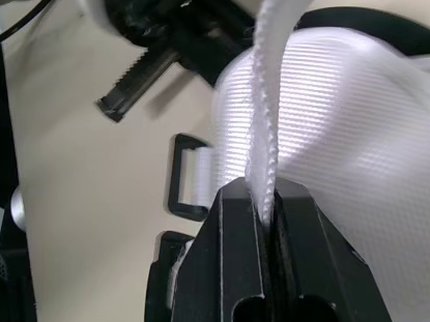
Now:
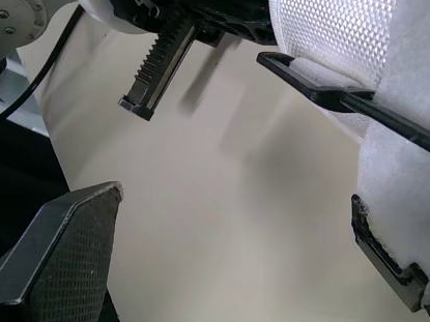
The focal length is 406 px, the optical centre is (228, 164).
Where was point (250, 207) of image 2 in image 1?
[180, 217]
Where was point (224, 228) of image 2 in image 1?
[155, 227]
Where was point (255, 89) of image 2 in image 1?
[212, 118]
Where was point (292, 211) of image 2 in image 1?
hidden
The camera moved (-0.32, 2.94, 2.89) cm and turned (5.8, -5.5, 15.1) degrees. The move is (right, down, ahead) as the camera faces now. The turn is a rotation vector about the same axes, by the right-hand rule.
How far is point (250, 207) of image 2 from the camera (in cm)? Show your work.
In image 1: (180, 217)
Lens distortion: small
Without the rotation = (180, 217) rotated by (-5.8, 5.5, -15.1) degrees = (239, 264)
Parallax in y = 264 - 207 = 57 px
Pixels from centre = 264 - 164 = 100 px
Depth = (focal length × move down - pixels from centre × move ahead) / parallax = (406 × 2.94 - 100 × 2.89) / 57 = (1193.64 - 289) / 57 = 904.64 / 57 = 15.9 cm
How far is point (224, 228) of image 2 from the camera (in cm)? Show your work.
In image 1: (155, 227)
Lens distortion: small
Without the rotation = (155, 227) rotated by (-5.8, 5.5, -15.1) degrees = (218, 281)
Parallax in y = 281 - 228 = 53 px
Pixels from centre = 281 - 164 = 117 px
Depth = (focal length × move down - pixels from centre × move ahead) / parallax = (406 × 2.94 - 117 × 2.89) / 53 = (1193.64 - 338.13) / 53 = 855.51 / 53 = 16.1 cm
